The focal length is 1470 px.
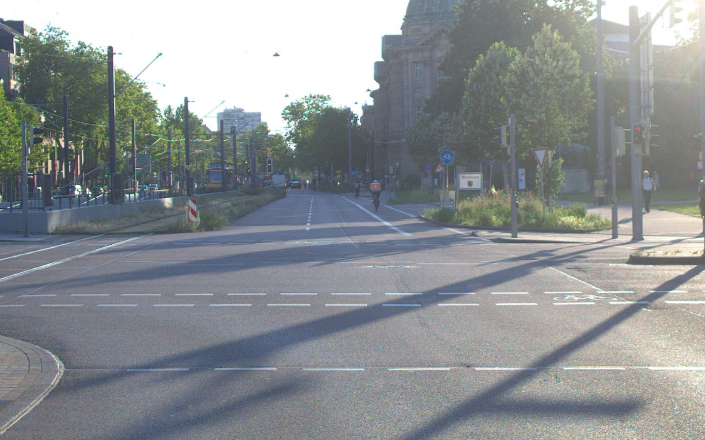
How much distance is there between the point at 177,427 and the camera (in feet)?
30.2

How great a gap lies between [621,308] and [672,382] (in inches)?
243

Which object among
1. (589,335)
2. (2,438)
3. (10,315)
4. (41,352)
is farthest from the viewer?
(10,315)

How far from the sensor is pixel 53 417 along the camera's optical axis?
9529mm

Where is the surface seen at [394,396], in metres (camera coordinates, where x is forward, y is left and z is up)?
(10.64, -0.31, -1.26)

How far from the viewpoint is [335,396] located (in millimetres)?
10587

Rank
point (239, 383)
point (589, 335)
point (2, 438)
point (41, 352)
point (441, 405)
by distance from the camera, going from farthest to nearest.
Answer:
point (589, 335), point (41, 352), point (239, 383), point (441, 405), point (2, 438)

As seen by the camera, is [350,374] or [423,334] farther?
[423,334]

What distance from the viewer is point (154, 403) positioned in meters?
10.3

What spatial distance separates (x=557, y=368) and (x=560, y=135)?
44.0 meters

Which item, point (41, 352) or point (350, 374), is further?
point (41, 352)

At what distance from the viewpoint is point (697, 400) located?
10.4 metres

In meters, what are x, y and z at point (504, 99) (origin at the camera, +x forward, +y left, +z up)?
(68.96, -7.13, 5.61)

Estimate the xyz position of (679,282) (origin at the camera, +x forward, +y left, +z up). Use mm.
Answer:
(21934, -4867, -926)

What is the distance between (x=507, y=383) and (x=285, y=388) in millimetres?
1699

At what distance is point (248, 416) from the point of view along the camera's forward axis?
31.6 ft

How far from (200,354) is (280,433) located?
415 cm

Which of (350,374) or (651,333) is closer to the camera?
(350,374)

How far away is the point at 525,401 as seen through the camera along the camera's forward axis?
33.8 feet

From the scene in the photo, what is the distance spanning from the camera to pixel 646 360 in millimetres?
12666

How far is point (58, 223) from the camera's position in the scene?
44758 millimetres

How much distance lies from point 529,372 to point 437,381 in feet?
2.96

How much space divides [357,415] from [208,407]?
41.9 inches
